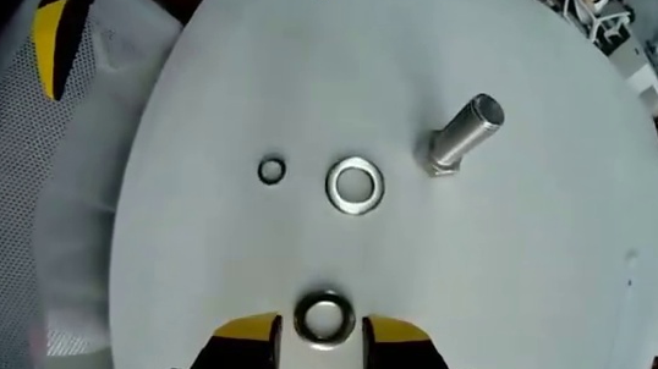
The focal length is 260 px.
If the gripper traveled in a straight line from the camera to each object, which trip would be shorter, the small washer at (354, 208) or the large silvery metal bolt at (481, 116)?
the large silvery metal bolt

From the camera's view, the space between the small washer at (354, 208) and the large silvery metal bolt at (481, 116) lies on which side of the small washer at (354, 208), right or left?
right

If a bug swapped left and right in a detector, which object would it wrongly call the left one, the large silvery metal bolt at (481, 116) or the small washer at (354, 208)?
the large silvery metal bolt

